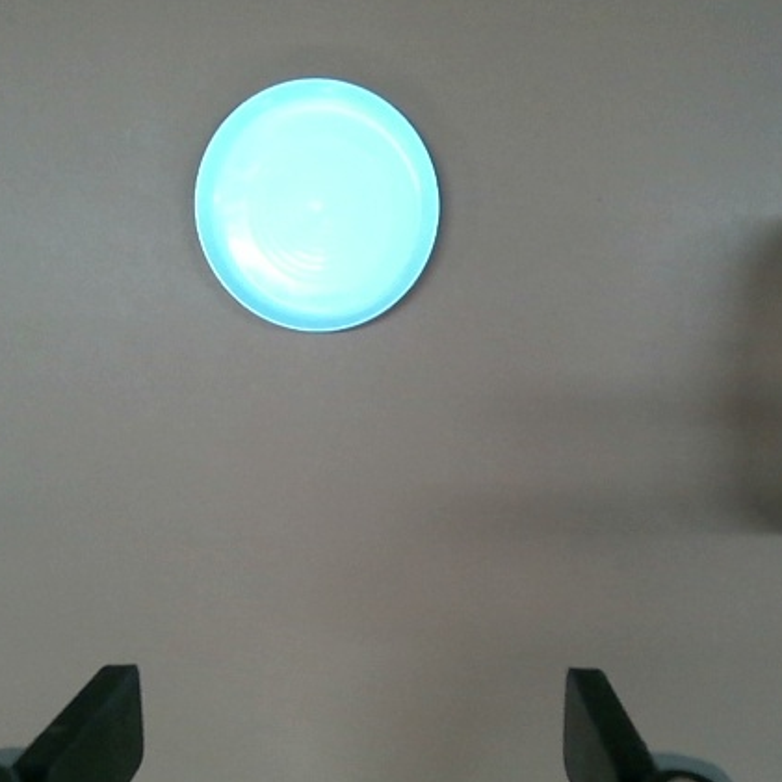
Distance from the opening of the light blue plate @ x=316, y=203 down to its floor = 0.013 metres
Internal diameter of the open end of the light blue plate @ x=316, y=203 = 0.173 metres
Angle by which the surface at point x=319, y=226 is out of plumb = 88°
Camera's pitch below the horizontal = 85°
